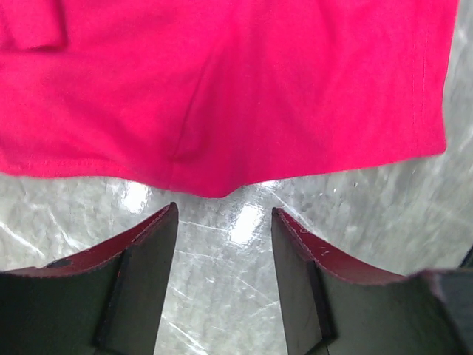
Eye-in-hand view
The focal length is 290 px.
1. quick check: the red fabric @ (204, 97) left or right of the tool tip
Answer in a sentence.
In the photo, the red fabric is found to the left of the gripper.
2. Along the viewing direction, how far away is the red fabric? Round it. Answer in a sentence.
Along the camera's viewing axis, the red fabric is 7 inches out.
